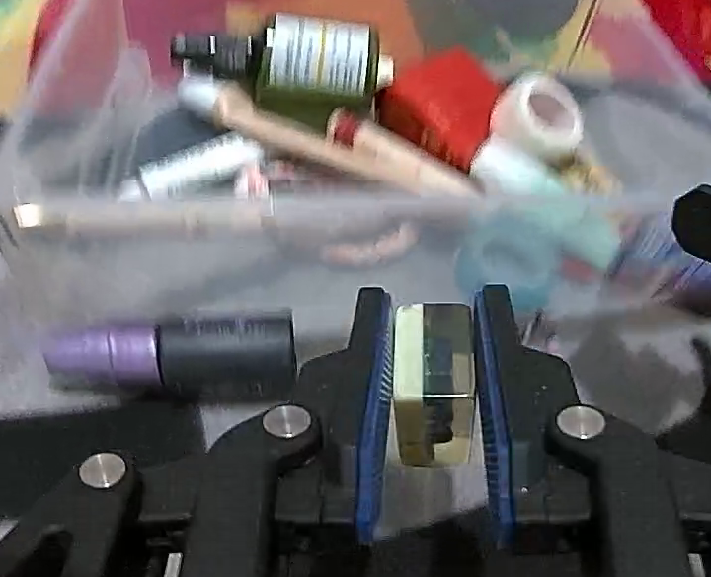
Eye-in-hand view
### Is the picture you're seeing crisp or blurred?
Blurred, especially the background

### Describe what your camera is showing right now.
Your black gripper with blue pads is around a small clear and pale-yellow object, in front of a clear plastic bin of assorted items, with a purple and black tube lying to the left.

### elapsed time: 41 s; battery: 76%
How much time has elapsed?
41 seconds have elapsed.

### Is the spot at pixel column 329, row 483 less than 57 mm from the camera? Reply YES or NO.
NO

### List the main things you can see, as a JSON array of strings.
["black gripper with blue pads", "small clear and pale-yellow block-shaped object", "clear plastic bin", "dark green bottle with a white label", "red box-shaped object", "purple and black tube", "white roll-shaped object", "beige sticks"]

### What's the distance from my viewpoint to the spot at pixel column 424, row 331? Measure in mm. Just the number.
118

